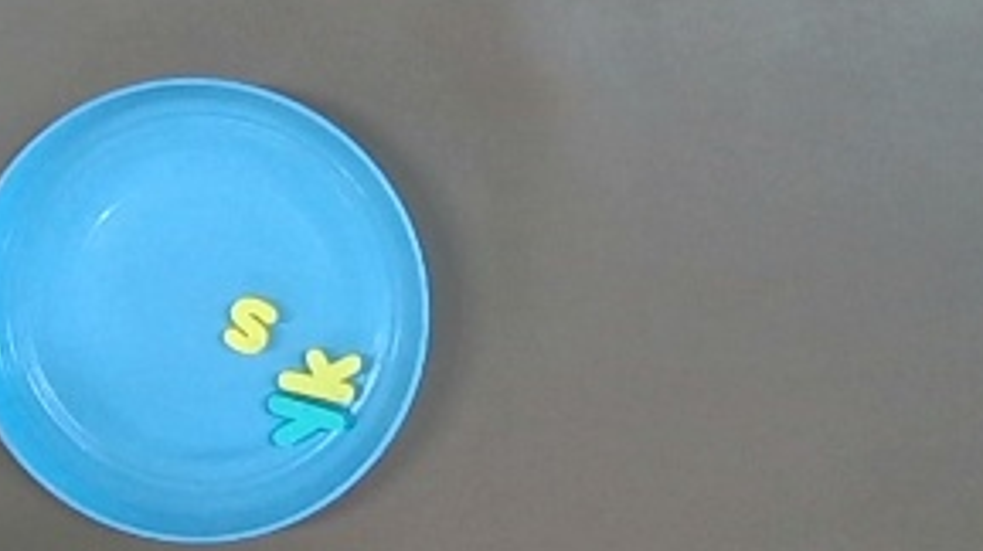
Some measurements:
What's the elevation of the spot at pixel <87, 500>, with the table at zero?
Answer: 0.8 inches
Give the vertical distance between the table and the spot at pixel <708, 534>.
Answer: 0.0 inches
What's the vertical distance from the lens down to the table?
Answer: 22.5 inches
